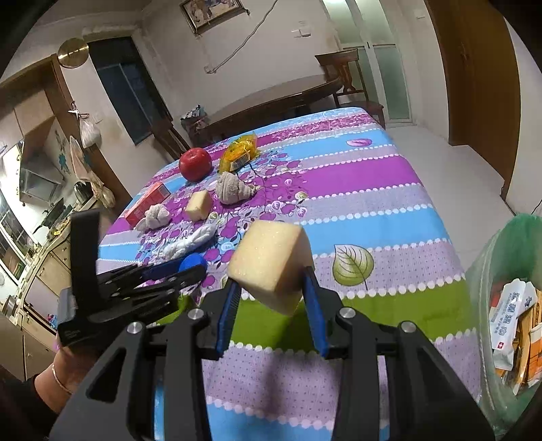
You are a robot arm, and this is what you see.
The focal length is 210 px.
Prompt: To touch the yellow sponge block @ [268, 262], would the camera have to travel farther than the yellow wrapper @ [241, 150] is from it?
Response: No.

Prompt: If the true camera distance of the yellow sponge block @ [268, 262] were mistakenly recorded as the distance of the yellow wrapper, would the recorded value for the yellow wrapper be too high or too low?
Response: Too low.

